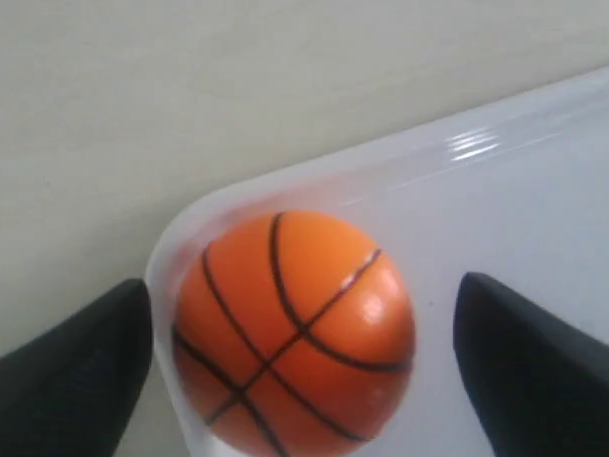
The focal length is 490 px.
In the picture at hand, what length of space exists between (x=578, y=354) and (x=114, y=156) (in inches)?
4.84

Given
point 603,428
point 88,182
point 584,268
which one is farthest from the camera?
point 584,268

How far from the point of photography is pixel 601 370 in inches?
3.01

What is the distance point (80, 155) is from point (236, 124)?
45 millimetres

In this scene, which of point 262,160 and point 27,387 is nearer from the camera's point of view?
point 27,387

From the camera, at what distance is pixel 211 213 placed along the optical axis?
142mm

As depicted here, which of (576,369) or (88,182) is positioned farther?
(88,182)

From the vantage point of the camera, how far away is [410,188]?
0.514 feet

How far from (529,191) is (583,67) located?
0.149 ft

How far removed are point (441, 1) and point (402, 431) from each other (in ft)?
0.453

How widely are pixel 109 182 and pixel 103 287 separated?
1.18 inches

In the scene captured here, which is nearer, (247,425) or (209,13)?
(247,425)

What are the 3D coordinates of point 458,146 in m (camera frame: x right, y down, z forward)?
(0.049, -0.026, 0.157)

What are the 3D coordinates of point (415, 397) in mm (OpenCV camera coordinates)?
(36, 54, 164)

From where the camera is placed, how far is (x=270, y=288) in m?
0.100

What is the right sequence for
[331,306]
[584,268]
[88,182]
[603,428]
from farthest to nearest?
[584,268] > [88,182] > [331,306] > [603,428]

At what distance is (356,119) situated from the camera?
0.501 ft

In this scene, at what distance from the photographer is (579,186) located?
16.8 centimetres

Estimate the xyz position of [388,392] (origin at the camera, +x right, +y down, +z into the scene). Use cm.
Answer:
(1.7, 3.4, 10.5)

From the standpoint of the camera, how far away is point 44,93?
13.7cm

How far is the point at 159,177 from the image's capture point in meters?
0.144

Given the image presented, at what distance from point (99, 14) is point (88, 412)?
107 millimetres

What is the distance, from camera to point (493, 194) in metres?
0.162
